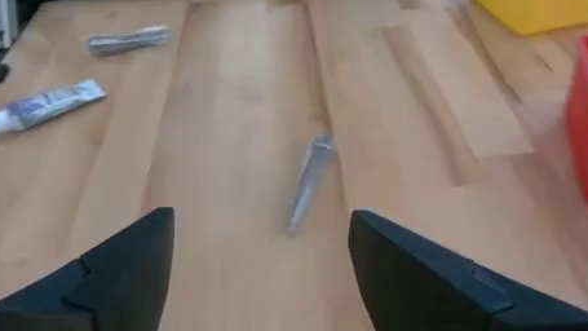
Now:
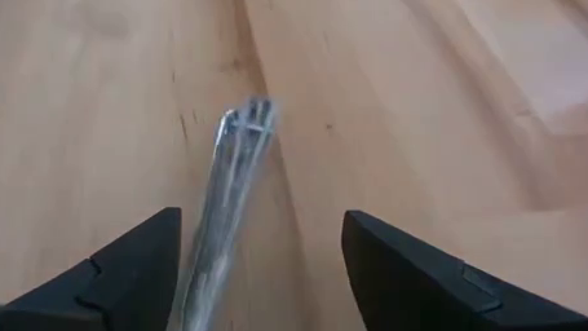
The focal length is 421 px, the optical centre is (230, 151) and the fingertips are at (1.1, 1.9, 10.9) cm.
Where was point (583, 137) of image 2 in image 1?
[492, 157]
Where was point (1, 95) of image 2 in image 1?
[204, 130]
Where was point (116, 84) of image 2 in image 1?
[257, 128]
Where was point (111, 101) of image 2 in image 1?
[256, 135]
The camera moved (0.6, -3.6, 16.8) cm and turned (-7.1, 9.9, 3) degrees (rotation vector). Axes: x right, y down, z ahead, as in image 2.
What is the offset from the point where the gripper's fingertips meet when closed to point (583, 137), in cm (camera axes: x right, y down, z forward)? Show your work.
In image 1: (492, 157)
Lens distortion: small
Corrected for the turn = (492, 157) rotated by (7.1, -9.9, -3) degrees = (400, 95)
Shift in x = 400 - 583 = -183 px
Pixels from centre = 400 - 230 = 170 px
Depth = (focal length * move right - pixels from centre * move ahead) / shift = (421 * 0.6 - 170 * 16.8) / (-183) = (252.6 - 2856) / (-183) = -2603.4 / (-183) = 14.2 cm
Right of the camera ≈ 12.1 cm
Down from the camera ≈ -0.5 cm
From the fingertips = (right, down, depth) - fingertips = (12.1, -0.5, 14.2) - (1.1, 1.9, 10.9) = (11.0, -2.4, 3.3) cm
Between the fingers? no
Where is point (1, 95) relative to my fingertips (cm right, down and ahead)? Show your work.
In image 1: (204, 130)
Lens distortion: small
Corrected for the turn = (204, 130) rotated by (7.1, -9.9, -3) degrees = (126, 79)
Shift in x = 126 - 1 = 125 px
Pixels from centre = 126 - 230 = -104 px
Depth = (focal length * move right - pixels from centre * move ahead) / shift = (421 * 0.6 - (-104) * 16.8) / 125 = (252.6 - (-1747.2)) / 125 = 1999.8 / 125 = 16.0 cm
Right of the camera = (x - centre x) * depth / focal length = (1 - 230) * 16.0 / 421 = -8.7 cm
Down from the camera = (y - centre y) * depth / focal length = (95 - 151) * 16.0 / 421 = -2.1 cm
From the fingertips = (right, down, depth) - fingertips = (-8.7, -2.1, 16.0) - (1.1, 1.9, 10.9) = (-9.8, -4.0, 5.1) cm
Between the fingers? no
